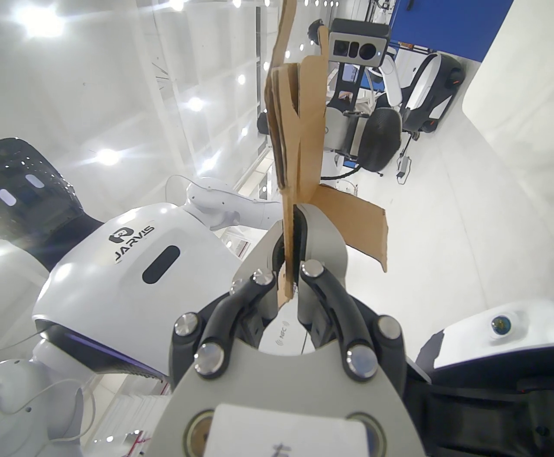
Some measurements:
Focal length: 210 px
Q1. Determine whether the surface at [62, 144] is located at a distance greater than 6.3 m from the camera.
A1. No

Q2. closer one? the surface at [139, 352] / the surface at [73, 175]
Answer in a sentence.
A2. The surface at [139, 352] is closest.

Q3. If I drew a straight line from the surface at [165, 142] to the surface at [73, 175], how long would it be? Tell me briefly.
A3. 1.68 m or so.

Q4. what is distance of the surface at [261, 42] to the camera
Tell me briefly.
A4. Approximately 5.29 m.

Q5. How far is the surface at [165, 142] beyond the surface at [112, 149] as seen from the camera? Answer in a sentence.
A5. I'd say 0.77 m.

